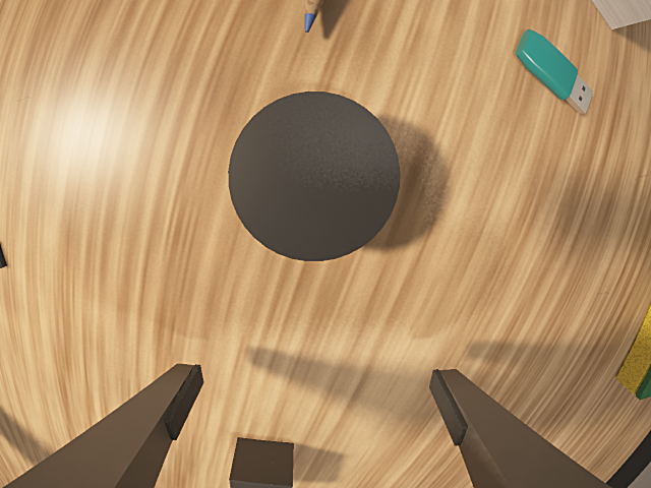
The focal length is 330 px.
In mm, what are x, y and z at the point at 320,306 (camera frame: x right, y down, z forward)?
(-2, 22, 116)

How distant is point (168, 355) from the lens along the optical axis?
11.9cm

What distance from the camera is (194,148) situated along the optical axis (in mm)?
99

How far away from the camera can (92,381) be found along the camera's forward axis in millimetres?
123

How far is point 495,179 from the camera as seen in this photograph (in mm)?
107

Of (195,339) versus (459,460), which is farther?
(459,460)

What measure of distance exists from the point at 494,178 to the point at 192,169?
105 mm

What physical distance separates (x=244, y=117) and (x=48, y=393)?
7.27 inches

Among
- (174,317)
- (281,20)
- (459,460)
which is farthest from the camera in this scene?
(459,460)

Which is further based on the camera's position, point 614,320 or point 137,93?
point 614,320

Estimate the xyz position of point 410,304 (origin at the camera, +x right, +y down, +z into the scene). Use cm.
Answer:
(3.2, 2.3, 11.8)

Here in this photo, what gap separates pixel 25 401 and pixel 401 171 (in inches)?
9.75

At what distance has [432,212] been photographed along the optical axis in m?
0.109

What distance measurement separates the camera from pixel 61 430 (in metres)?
0.134

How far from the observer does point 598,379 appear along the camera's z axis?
0.143 m

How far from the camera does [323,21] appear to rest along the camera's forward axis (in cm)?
9.0

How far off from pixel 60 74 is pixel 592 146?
22.0cm
